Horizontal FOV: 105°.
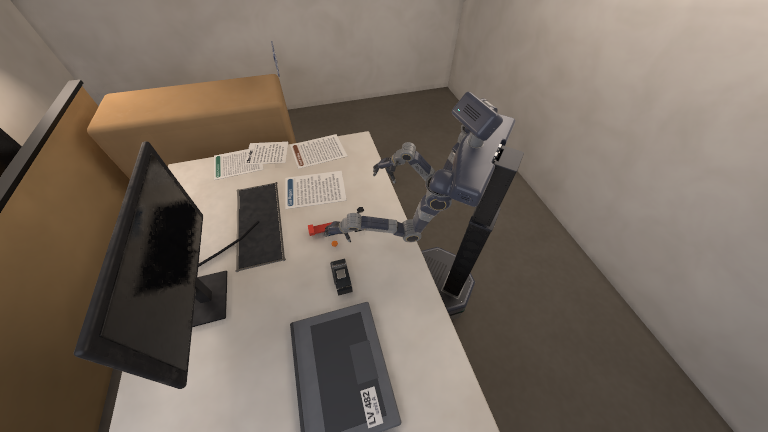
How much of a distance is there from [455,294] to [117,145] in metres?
2.586

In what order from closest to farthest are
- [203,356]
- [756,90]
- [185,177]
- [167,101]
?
[203,356], [756,90], [185,177], [167,101]

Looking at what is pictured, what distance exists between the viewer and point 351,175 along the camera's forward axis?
79.85 inches

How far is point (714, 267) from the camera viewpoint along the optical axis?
1702mm

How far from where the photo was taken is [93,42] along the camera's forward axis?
2.792 m

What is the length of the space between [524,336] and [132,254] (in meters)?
2.268

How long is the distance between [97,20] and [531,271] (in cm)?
441.0

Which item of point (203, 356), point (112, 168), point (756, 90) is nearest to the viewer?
point (203, 356)

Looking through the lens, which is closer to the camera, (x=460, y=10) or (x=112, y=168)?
(x=112, y=168)

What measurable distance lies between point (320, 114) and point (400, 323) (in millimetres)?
3107

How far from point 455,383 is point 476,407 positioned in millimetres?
112

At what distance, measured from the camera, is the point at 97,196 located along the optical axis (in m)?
2.143

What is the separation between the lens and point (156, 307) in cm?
102.6

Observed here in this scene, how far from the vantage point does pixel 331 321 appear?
54.62 inches

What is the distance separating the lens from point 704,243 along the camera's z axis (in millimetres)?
1723

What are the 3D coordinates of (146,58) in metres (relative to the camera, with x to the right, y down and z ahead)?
(-2.401, -1.592, 3.002)

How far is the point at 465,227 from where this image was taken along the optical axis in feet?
8.863

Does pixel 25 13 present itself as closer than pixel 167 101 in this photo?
No

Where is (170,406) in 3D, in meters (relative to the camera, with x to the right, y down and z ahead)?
(-0.856, 0.764, 1.191)

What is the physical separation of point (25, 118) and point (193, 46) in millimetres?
1479

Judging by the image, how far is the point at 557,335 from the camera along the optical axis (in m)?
2.118

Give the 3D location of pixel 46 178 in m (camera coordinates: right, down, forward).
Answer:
(-2.013, -0.224, 1.771)

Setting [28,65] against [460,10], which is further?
[460,10]
